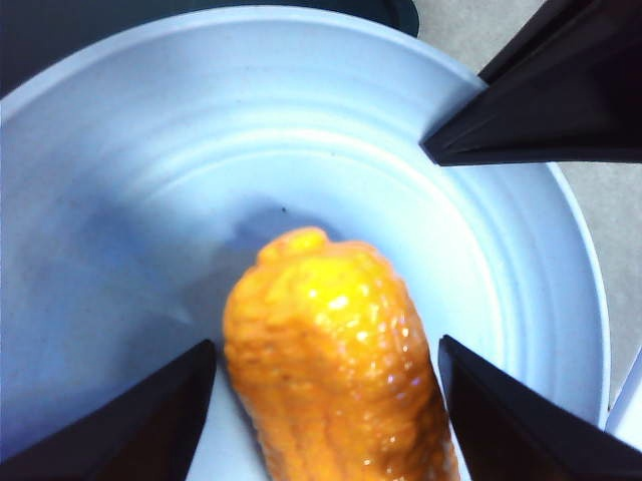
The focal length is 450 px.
- From where this photo was taken, how far away is pixel (214,454) in centimetres?
- That's 13.3 cm.
- From where this photo was taken, how far away is pixel (276,234) in centimetres?
- That's 14.6 cm.
- From where this photo was taken, how far away is pixel (389,106) in centimetres?
- That's 14.3 cm.
- From where this photo was taken, how far away is pixel (289,193) in centimetres?
- That's 14.9 cm.
- From where this photo was taken, how far away is pixel (461,374) in centimetres?
- That's 10.2 cm.
- From where this photo was taken, how far away is pixel (596,127) in centimetres?
- That's 11.6 cm.
- how far pixel (214,454) from pixel (252,126)
Answer in centimetres.
- They're about 9.8 cm apart.
